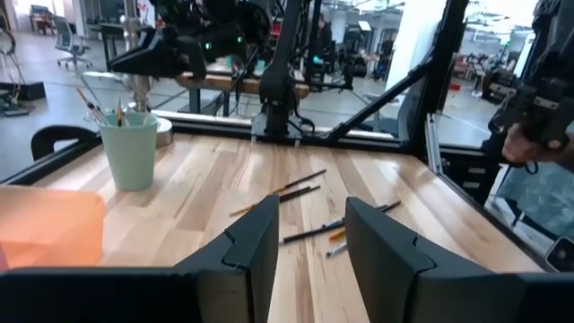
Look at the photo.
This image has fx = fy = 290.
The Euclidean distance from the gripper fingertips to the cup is 394 mm.
